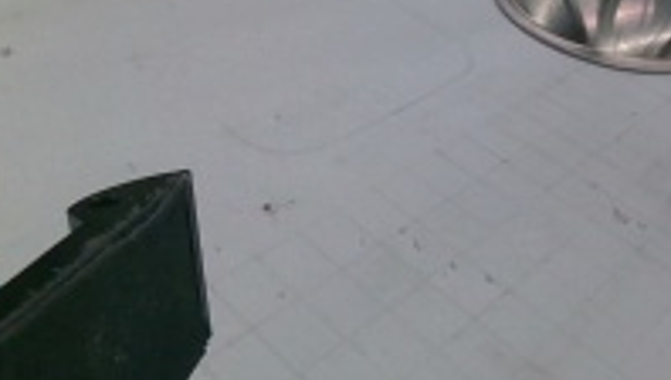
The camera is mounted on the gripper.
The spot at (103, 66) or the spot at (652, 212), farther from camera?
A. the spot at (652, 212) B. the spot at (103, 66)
B.
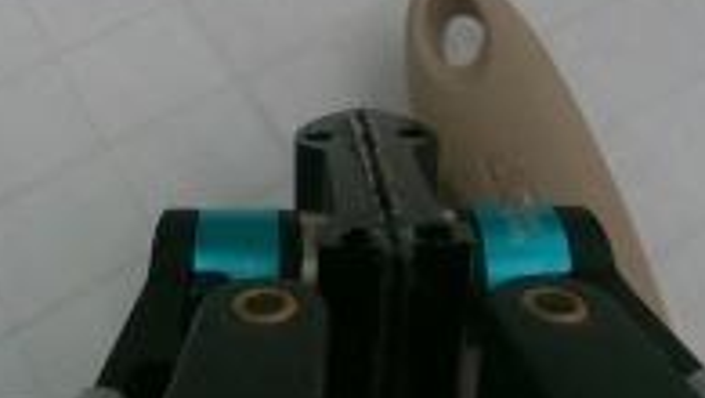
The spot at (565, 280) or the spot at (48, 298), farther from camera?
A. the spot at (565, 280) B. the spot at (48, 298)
B.
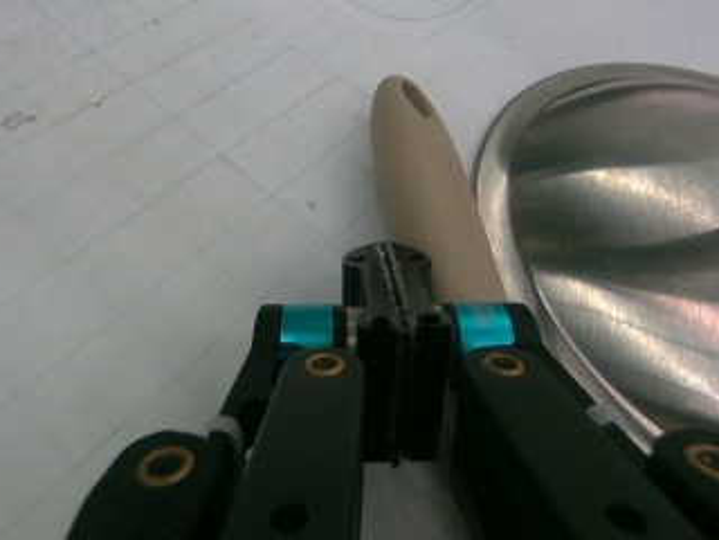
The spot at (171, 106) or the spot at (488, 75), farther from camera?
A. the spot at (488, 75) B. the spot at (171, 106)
A.
